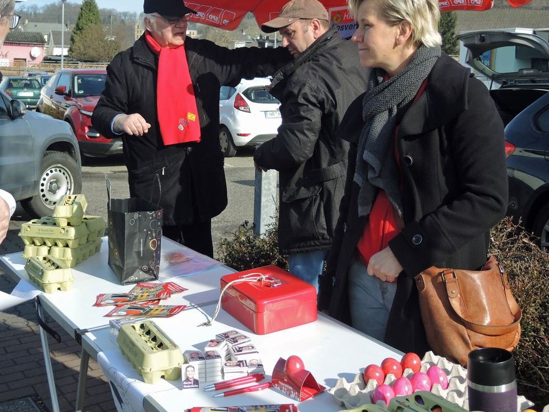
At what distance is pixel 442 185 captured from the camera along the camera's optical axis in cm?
232

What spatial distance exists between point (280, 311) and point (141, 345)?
1.74ft

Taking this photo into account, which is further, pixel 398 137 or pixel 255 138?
pixel 255 138

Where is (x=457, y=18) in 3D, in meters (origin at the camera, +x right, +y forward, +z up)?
(19.64, 75.04, 20.12)

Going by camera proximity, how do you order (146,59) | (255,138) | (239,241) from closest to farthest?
(146,59) < (239,241) < (255,138)

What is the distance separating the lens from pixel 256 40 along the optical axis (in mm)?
32807

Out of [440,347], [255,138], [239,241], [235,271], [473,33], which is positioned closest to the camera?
[440,347]

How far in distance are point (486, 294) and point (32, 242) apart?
203 centimetres

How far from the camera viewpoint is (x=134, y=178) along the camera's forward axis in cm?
372

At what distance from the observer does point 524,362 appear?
10.5 ft

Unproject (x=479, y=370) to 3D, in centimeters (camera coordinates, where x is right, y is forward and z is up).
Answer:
(44, 154, -36)

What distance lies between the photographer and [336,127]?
324 cm

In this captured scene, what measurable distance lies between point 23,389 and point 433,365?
2.89 metres

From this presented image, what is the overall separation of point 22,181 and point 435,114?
22.1 ft

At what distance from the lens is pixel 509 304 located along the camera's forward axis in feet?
7.48

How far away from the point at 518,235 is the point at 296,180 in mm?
2295

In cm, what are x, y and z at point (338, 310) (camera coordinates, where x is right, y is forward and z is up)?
(24, 267, -40)

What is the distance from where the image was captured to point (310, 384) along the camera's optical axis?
191 cm

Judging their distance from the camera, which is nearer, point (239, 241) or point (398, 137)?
point (398, 137)

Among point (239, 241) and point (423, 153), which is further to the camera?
point (239, 241)

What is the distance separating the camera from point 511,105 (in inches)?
312

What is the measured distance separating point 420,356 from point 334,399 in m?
0.57

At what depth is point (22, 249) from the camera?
6.87 metres
